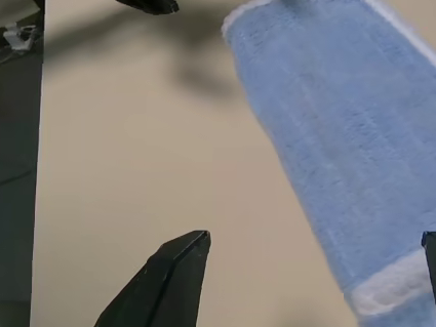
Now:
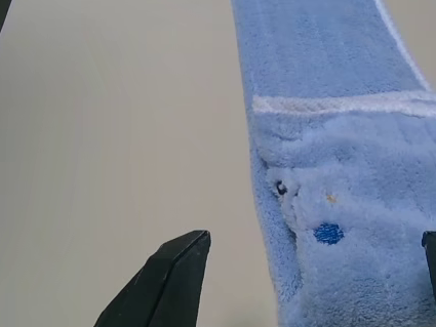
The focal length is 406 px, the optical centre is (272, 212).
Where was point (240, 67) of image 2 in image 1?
[307, 218]
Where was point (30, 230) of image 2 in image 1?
out of view
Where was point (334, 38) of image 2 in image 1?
[406, 137]
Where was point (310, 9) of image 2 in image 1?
[359, 104]
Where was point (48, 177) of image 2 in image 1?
out of view
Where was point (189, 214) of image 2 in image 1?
out of view
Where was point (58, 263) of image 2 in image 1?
out of view
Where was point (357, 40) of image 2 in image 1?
out of view
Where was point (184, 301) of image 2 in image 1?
on the gripper
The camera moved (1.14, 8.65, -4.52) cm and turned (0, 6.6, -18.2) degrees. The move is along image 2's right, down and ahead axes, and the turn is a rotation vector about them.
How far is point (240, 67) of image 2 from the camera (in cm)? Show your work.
Match in image 1: (307, 218)
Lens distortion: small
With the camera's turn undone = (307, 218) rotated by (0, -6.6, 18.2) degrees = (257, 221)
Disparity in y = 221 − 67 = 154 px
Pixels from centre = 221 − 212 = 9 px
Depth = (focal length × move down − pixels from centre × move ahead) / disparity = (406 × 8.65 − 9 × (-4.52)) / 154 = (3511.9 − (-40.68)) / 154 = 3552.58 / 154 = 23.1 cm
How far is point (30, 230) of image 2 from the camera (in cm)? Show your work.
Match in image 1: out of view, so can't triangulate
Estimated depth ≈ 17.1 cm
